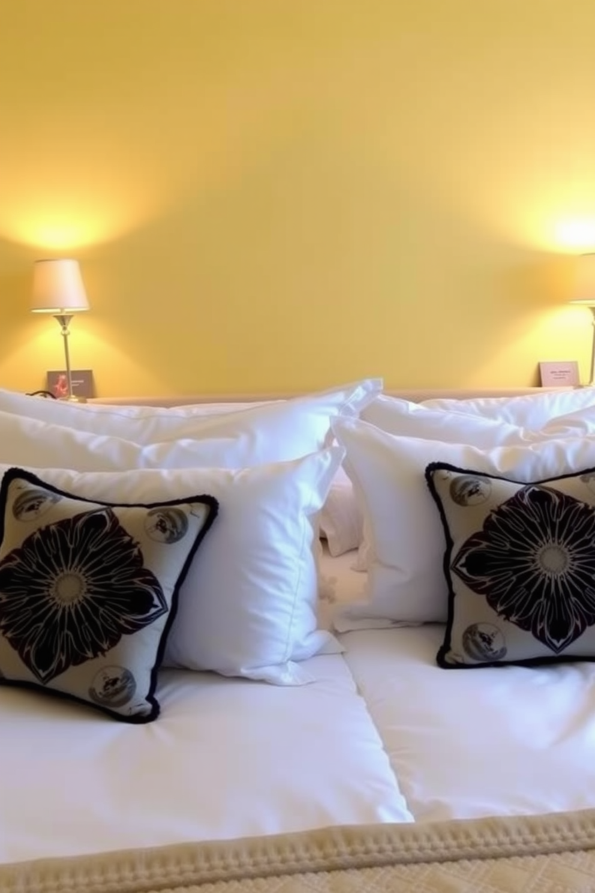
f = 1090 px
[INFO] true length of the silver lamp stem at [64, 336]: 0.27 m
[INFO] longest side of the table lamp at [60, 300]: 0.44 m
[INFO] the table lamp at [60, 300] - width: 0.17 m
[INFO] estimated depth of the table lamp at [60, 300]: 3.36 m
